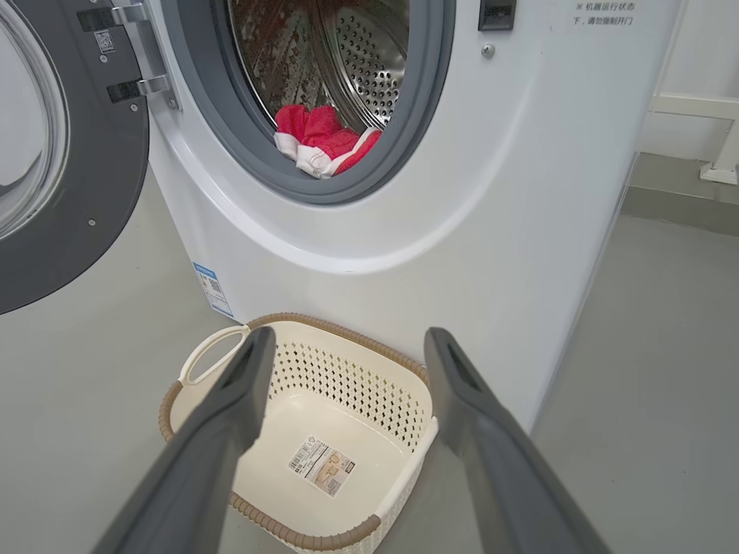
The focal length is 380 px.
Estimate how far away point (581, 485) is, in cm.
43.0
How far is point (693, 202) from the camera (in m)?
0.781
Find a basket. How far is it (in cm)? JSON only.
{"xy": [332, 462], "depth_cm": 47.4}
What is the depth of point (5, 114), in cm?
37.4
